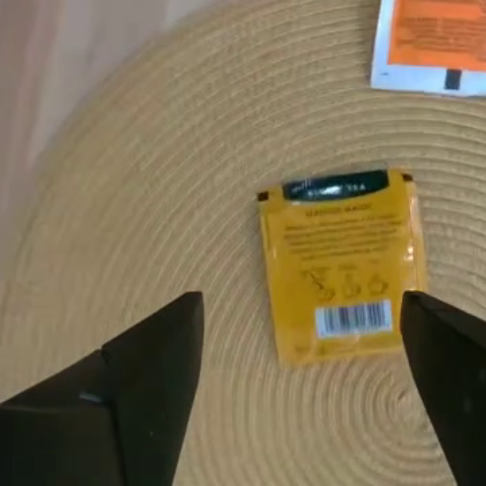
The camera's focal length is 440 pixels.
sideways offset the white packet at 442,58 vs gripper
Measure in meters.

right by 0.062 meters

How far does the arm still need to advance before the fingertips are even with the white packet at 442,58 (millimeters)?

103 millimeters

